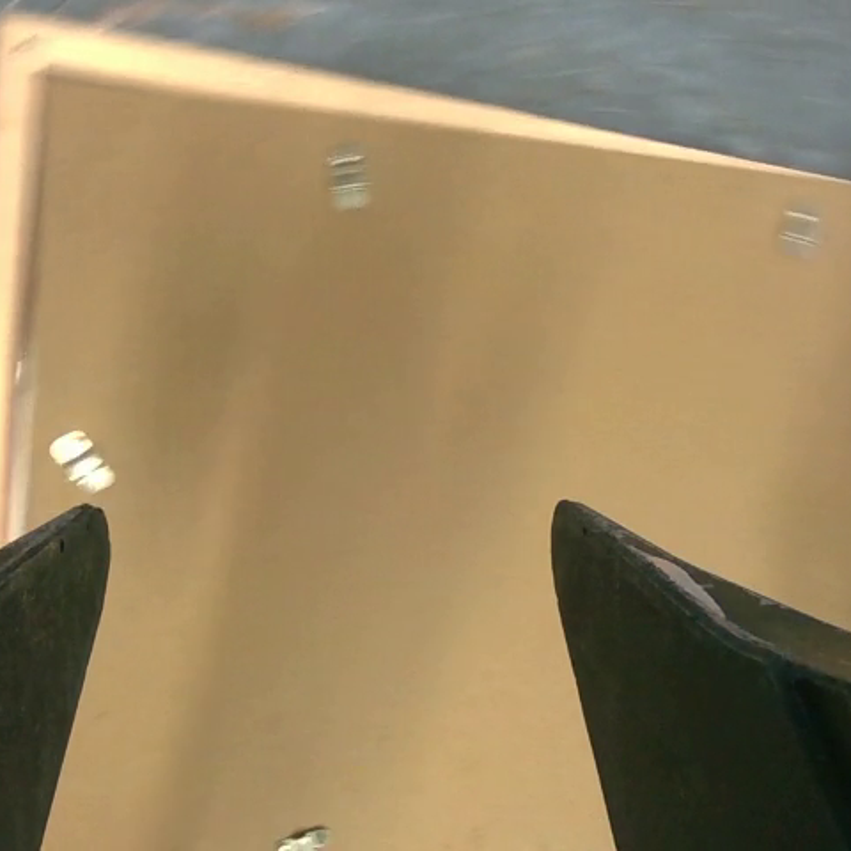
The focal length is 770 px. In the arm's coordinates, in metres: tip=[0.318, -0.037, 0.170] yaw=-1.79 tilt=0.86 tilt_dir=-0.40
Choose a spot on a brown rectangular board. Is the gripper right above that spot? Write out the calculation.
Brown rectangular board: pixel (348, 380)
Spot straight below the gripper: (251, 461)
Error right in the picture ≈ 0.038 m
Error up in the picture ≈ 0.031 m
Picture right, in the arm's axes = (cos(yaw), sin(yaw)) = (cos(-1.79), sin(-1.79)) = (-0.217, -0.976)
Picture up, in the arm's axes = (-sin(yaw), cos(yaw)) = (0.976, -0.217)
Move = error right · picture right + error up · picture up = 0.038 · (-0.217, -0.976) + 0.031 · (0.976, -0.217) = (0.022, -0.044) m
New position = tip + move = (0.318, -0.037) + (0.022, -0.044) = (0.340, -0.081) m
Length of the move = √(0.022² + (-0.044)²) = 0.049 m
Lined up (within 0.02 m)? 0.049 ≥ 0.02, so no
